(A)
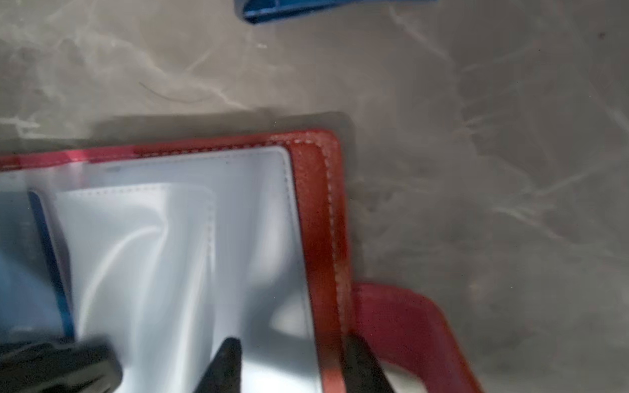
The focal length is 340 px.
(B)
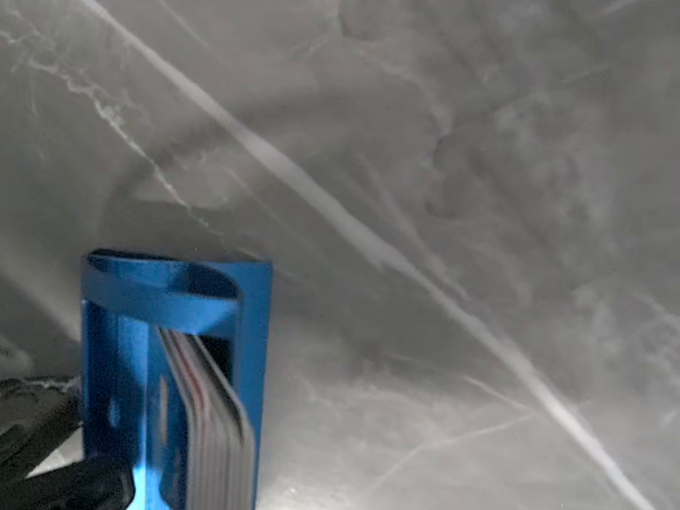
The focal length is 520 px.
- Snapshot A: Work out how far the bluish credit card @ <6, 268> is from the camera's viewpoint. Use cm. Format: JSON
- {"estimate_cm": 11.2}
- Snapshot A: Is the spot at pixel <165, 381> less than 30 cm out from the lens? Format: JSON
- {"estimate": true}
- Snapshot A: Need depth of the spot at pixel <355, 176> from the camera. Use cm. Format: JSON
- {"estimate_cm": 8.9}
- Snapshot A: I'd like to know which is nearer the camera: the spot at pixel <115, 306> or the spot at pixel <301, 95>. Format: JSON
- {"estimate": "spot at pixel <301, 95>"}
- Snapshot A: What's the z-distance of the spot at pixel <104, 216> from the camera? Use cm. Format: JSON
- {"estimate_cm": 9.9}
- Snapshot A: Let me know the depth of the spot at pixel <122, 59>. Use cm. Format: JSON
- {"estimate_cm": 8.8}
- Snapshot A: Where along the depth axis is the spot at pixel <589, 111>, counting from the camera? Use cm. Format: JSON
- {"estimate_cm": 7.8}
